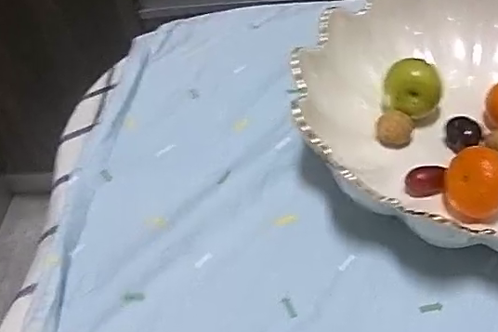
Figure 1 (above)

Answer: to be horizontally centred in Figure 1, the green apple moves left.
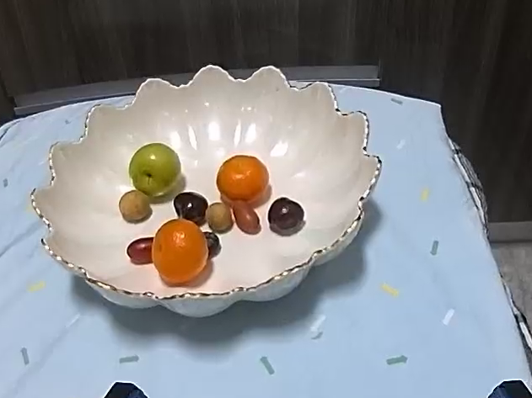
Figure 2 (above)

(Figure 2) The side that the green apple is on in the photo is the left.
